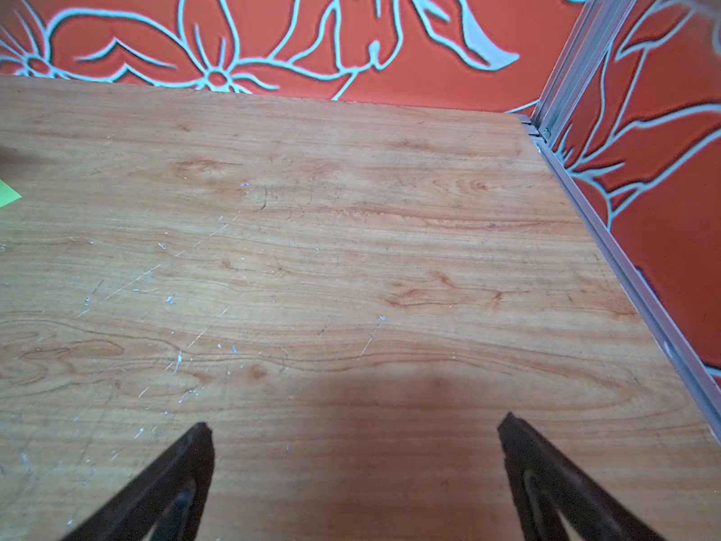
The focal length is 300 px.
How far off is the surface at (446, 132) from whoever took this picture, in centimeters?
37 centimeters from the camera.
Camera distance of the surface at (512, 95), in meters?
0.44 meters.
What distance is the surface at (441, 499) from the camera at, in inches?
Looks like 6 inches.
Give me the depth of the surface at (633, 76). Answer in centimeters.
Its depth is about 32 centimeters.
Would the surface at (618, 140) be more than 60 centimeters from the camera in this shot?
no
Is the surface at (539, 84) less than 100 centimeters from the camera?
yes
